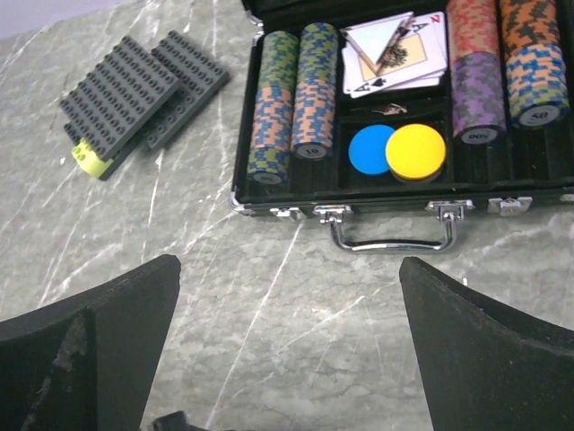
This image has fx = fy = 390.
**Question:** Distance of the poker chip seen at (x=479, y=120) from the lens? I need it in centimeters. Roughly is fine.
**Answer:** Approximately 30 cm.

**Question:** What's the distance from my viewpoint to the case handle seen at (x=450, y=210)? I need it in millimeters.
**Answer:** It's about 300 mm away.

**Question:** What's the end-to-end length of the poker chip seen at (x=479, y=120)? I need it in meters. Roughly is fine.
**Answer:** Roughly 0.07 m.

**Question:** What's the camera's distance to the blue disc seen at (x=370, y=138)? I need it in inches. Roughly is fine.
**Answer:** 14 in from the camera.

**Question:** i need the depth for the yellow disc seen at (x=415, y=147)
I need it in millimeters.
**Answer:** Roughly 338 mm from the viewpoint.

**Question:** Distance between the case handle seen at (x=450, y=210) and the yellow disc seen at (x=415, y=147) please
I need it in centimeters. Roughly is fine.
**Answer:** 7 cm or so.

